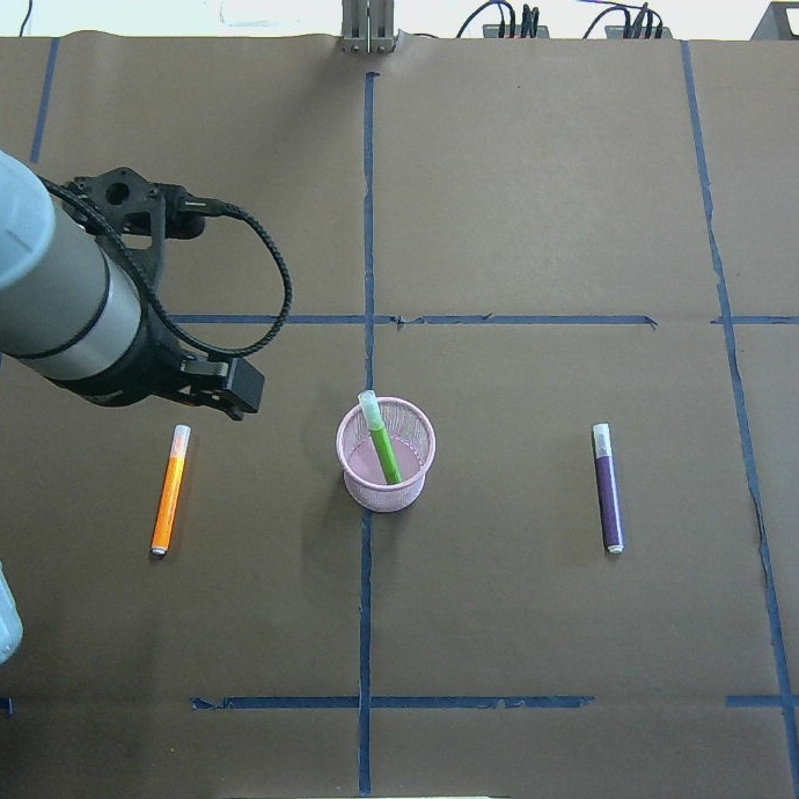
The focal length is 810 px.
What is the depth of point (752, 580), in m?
0.80
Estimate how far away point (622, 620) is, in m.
0.79
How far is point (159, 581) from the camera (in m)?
0.79
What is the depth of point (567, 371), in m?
0.88
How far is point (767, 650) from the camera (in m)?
0.78
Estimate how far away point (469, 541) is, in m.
0.81
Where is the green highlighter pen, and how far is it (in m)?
(368, 403), 0.751 m
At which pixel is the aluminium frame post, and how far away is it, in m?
(367, 26), 0.992 m
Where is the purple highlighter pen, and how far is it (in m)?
(609, 496), 0.818 m
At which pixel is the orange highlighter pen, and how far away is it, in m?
(180, 441), 0.841 m
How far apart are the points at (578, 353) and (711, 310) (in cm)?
16.1
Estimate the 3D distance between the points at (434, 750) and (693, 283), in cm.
57.9
